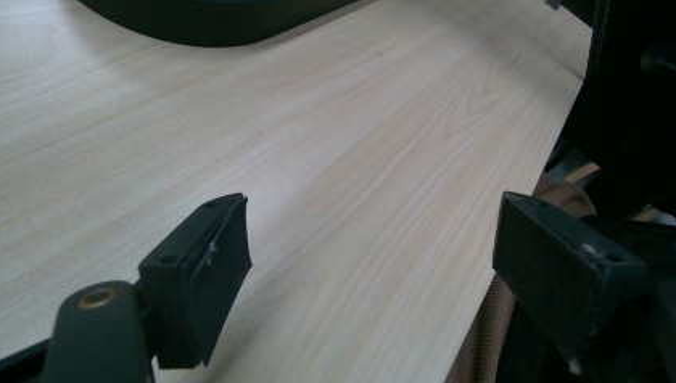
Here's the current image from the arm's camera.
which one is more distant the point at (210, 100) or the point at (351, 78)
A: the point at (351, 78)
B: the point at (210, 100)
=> A
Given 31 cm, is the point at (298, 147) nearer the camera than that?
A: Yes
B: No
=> A
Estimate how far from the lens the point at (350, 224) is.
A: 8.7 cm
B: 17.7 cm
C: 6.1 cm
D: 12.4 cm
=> B
